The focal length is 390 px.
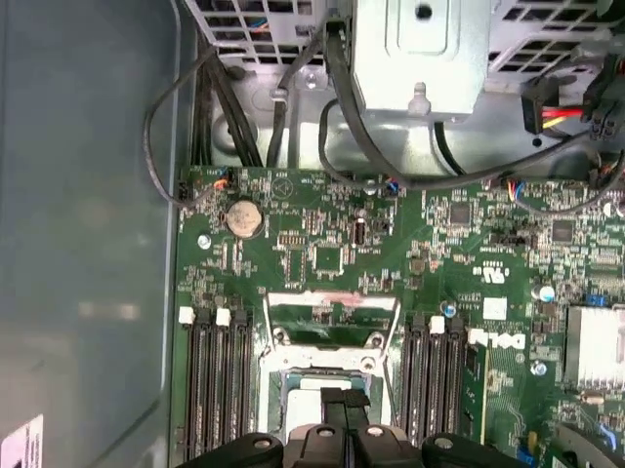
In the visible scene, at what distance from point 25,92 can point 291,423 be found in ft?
0.636

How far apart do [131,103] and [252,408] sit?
0.570 ft

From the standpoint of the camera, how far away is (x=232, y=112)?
231 mm

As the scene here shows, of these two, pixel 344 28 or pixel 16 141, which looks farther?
pixel 344 28

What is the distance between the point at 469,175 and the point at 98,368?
7.96 inches

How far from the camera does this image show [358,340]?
22.2 centimetres

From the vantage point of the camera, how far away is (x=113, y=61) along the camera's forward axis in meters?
0.158

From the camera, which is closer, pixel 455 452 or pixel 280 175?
pixel 455 452

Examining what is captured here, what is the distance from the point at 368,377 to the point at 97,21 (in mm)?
210

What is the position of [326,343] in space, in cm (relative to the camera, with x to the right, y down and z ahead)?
(0.9, 5.9, 22.1)

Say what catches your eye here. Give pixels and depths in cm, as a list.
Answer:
- cpu cover [333, 297]: 22.1 cm

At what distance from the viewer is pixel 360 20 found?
5.49 inches

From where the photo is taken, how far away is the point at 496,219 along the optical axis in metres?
0.219

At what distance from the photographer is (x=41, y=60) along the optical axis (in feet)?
0.390

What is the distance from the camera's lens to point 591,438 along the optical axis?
0.592 feet

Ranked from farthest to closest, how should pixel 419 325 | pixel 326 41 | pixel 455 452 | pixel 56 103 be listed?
pixel 419 325, pixel 326 41, pixel 56 103, pixel 455 452

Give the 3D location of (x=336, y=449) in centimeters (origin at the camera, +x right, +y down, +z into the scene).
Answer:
(0.6, 5.1, 9.4)

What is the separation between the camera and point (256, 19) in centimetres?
18.2
